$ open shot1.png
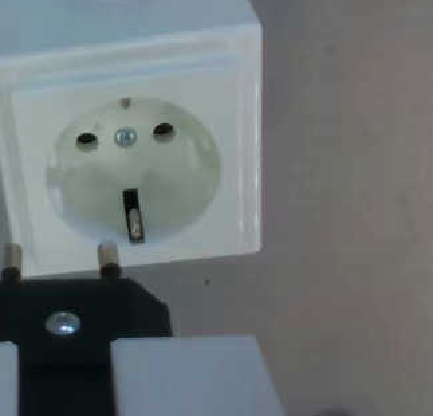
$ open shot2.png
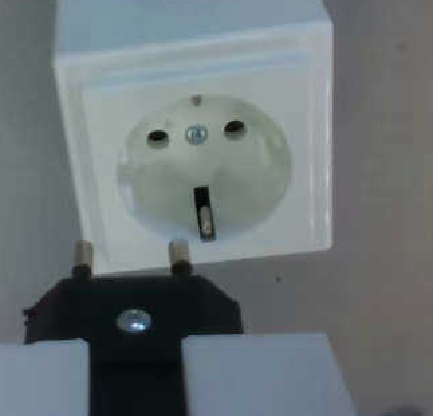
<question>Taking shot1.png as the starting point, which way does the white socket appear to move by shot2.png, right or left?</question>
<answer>Right</answer>
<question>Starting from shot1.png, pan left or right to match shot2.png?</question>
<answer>Left</answer>
